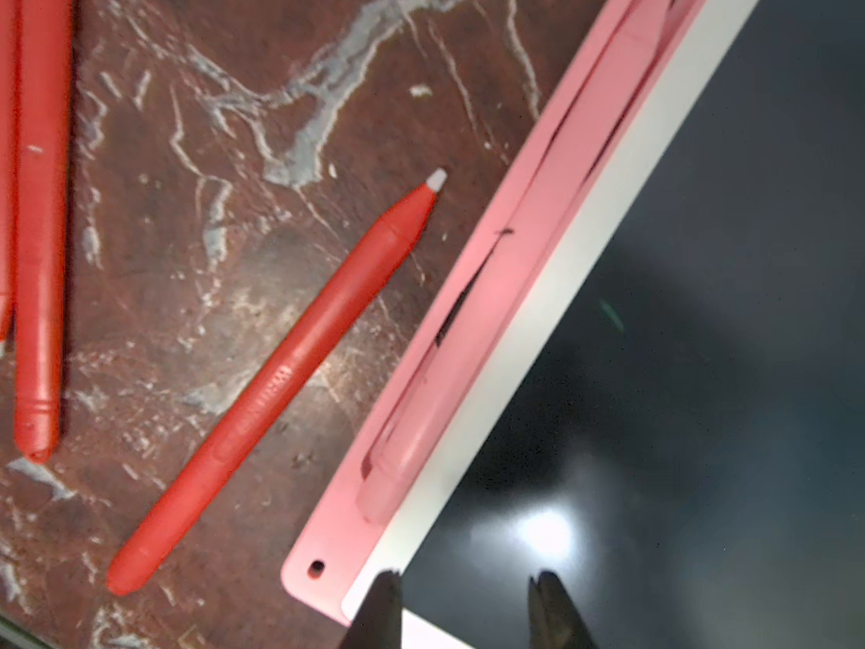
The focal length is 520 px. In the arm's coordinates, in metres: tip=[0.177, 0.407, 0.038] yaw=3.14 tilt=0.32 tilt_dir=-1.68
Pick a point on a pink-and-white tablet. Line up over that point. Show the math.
Pink-and-white tablet: at (857, 327)
Going straight down, the gripper lands at: (462, 527)
Offset right in the picture ≈ 0.084 m
Offset up in the picture ≈ 0.043 m
Picture right, in the arm's axes = (cos(yaw), sin(yaw)) = (cos(3.14), sin(3.14)) = (-1.000, 0.002)
Picture up, in the arm's axes = (-sin(yaw), cos(yaw)) = (-0.002, -1.000)
Move = offset right * picture right + offset up * picture up = 0.084 * (-1.000, 0.002) + 0.043 * (-0.002, -1.000) = (-0.084, -0.043) m
Target = tip + move = (0.177, 0.407) + (-0.084, -0.043) = (0.093, 0.364) m
Distance to move = sqrt((-0.084)^2 + (-0.043)^2) = 0.094 m
Lined up already (within 0.02 m)? 0.094 >= 0.02, so no
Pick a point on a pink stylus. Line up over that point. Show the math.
Pink stylus: at (522, 231)
Going straight down, the gripper lands at: (462, 527)
Offset right in the picture ≈ 0.012 m
Offset up in the picture ≈ 0.061 m
Picture right, in the arm's axes = (cos(yaw), sin(yaw)) = (cos(3.14), sin(3.14)) = (-1.000, 0.002)
Picture up, in the arm's axes = (-sin(yaw), cos(yaw)) = (-0.002, -1.000)
Move = offset right * picture right + offset up * picture up = 0.012 * (-1.000, 0.002) + 0.061 * (-0.002, -1.000) = (-0.012, -0.061) m
Target = tip + move = (0.177, 0.407) + (-0.012, -0.061) = (0.165, 0.346) m
Distance to move = sqrt((-0.012)^2 + (-0.061)^2) = 0.062 m
Lined up already (within 0.02 m)? 0.062 >= 0.02, so no
